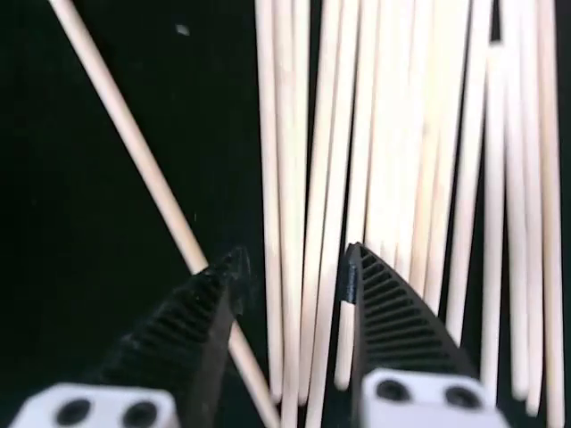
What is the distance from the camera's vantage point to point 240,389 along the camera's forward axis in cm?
15.3

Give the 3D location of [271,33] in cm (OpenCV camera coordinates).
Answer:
(-0.3, -5.4, 12.5)

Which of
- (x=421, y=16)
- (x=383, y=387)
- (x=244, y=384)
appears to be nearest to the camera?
(x=383, y=387)

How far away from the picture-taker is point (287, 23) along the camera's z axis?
12.5 cm

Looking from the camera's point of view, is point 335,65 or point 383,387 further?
point 335,65

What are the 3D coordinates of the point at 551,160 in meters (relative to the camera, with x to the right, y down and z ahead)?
(0.093, -0.016, 0.139)

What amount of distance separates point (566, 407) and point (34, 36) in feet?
0.778

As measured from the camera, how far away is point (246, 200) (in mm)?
138

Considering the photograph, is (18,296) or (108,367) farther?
(18,296)

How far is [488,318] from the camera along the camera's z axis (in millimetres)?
149

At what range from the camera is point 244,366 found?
5.93 inches

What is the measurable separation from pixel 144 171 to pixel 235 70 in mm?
44

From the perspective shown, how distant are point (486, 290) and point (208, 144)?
0.112 meters

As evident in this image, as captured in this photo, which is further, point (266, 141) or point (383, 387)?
point (266, 141)

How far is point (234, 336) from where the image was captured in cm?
14.7

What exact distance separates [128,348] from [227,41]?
9.3 cm

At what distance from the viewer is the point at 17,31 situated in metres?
0.123

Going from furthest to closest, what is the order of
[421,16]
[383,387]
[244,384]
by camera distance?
[244,384] > [421,16] > [383,387]

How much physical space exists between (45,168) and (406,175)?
4.67 inches

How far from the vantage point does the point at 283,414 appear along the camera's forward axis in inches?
6.12

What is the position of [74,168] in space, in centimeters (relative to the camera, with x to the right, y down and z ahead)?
(-6.7, -1.3, 13.2)

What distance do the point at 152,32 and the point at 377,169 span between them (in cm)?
8.4

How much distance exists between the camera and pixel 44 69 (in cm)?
12.6
